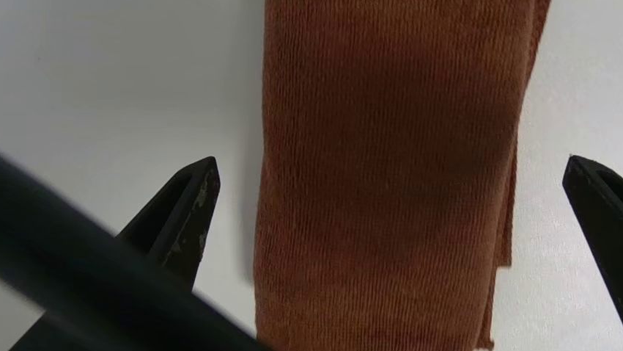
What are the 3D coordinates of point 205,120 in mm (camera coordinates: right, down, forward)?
(-43, -23, 202)

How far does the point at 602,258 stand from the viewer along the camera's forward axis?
99mm

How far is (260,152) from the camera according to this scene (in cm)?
20.0

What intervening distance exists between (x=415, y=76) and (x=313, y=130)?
0.118ft

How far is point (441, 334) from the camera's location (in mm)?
160

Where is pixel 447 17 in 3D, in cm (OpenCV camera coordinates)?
(4.0, -4.6, 13.5)

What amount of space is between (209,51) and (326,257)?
0.314 ft

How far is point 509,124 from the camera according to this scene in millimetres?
141

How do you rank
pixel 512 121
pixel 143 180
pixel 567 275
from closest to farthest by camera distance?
1. pixel 512 121
2. pixel 567 275
3. pixel 143 180

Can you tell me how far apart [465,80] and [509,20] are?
21mm

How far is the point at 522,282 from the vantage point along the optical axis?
0.626ft

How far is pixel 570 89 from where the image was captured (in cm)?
16.9

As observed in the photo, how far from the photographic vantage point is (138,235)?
0.09m

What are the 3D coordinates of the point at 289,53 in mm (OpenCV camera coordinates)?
(-7, -38, 149)

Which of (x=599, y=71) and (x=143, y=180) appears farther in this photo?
(x=143, y=180)

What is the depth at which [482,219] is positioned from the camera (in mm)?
148

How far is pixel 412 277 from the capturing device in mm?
156

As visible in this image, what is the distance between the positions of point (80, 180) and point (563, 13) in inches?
8.32

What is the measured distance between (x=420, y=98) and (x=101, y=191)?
15.2 centimetres

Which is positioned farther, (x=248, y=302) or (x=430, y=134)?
(x=248, y=302)

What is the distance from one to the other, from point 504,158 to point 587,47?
0.199 ft

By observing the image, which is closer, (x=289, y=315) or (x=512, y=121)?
(x=512, y=121)

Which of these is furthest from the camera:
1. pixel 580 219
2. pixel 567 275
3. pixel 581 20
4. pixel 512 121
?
pixel 567 275
